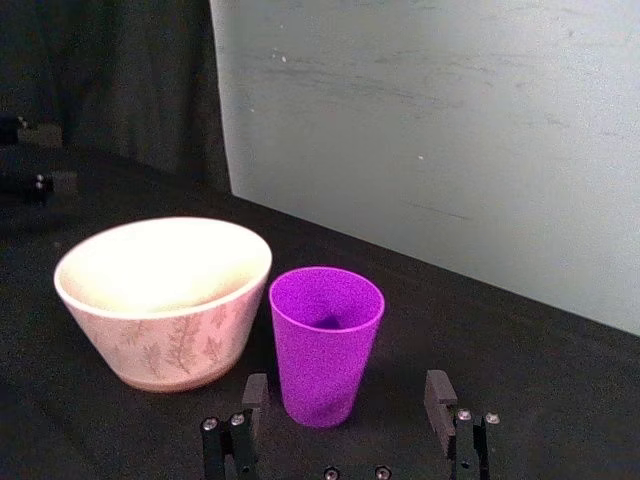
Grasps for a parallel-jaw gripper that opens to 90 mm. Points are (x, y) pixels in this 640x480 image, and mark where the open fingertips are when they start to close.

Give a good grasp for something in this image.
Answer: [[250, 327], [394, 342]]

